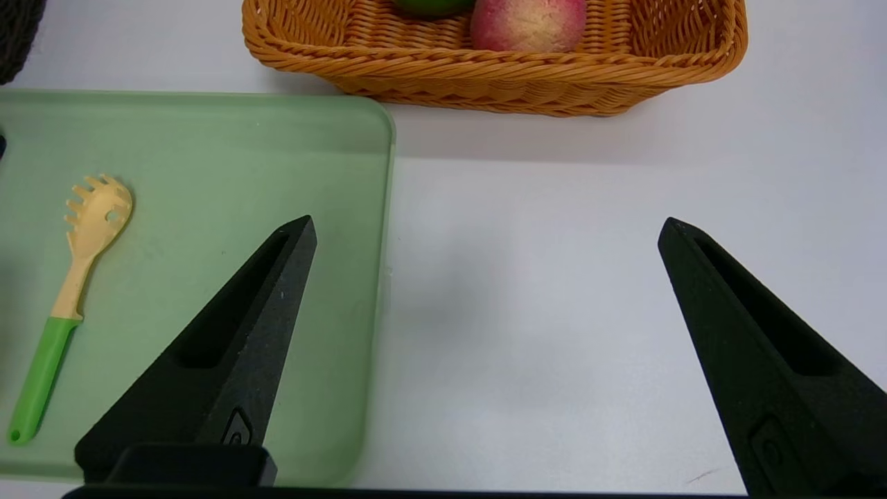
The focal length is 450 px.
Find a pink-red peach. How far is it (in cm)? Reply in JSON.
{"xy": [515, 25], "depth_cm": 28.5}
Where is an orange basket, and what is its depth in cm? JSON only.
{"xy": [506, 80], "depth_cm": 26.4}
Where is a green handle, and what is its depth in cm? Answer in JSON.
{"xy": [57, 330], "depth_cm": 28.8}
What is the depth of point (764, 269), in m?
0.310
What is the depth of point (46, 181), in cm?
33.8
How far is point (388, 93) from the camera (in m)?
0.339
